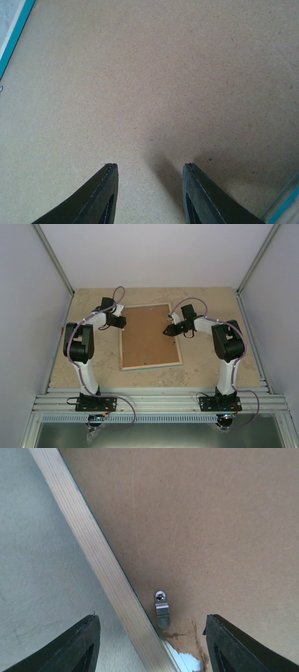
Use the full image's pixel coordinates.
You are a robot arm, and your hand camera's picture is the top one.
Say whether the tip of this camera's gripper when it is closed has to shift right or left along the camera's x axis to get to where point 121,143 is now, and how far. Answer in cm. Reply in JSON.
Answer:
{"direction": "left", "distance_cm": 2.2}

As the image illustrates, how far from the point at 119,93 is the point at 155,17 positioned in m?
0.064

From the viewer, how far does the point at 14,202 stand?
0.197m

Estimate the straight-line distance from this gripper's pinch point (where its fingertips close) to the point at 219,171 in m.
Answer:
0.037

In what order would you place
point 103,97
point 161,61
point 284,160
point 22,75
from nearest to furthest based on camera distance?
1. point 284,160
2. point 161,61
3. point 103,97
4. point 22,75

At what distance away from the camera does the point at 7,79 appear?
0.254 metres

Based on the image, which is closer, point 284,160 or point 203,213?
point 203,213

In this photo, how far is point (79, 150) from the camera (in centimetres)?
15.8

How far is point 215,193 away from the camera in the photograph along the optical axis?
0.202 feet

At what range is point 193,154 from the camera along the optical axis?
10.8 centimetres

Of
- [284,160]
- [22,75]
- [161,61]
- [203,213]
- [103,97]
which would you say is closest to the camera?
[203,213]

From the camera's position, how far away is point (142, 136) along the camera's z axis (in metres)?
0.128

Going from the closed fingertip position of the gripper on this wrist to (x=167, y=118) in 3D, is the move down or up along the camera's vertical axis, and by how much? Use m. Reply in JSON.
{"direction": "up", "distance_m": 0.029}

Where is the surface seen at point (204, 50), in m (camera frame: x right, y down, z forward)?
(0.034, -0.038, 0.114)

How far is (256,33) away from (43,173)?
0.210m

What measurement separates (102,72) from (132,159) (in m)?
0.079

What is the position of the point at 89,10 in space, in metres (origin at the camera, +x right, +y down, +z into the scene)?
(-0.060, -0.100, 0.181)

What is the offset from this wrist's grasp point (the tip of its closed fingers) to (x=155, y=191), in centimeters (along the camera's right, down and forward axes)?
(0.3, 1.8, 2.1)

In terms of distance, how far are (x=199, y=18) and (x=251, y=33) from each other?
34 mm

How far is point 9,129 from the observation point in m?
0.228

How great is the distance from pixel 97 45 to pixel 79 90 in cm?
4.5

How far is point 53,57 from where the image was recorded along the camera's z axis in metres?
0.200

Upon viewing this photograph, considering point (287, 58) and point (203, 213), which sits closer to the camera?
point (203, 213)

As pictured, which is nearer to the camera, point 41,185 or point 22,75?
point 41,185

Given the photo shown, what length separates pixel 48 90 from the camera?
0.643ft

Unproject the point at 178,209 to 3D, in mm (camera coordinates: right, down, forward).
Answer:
(17, 58, 107)
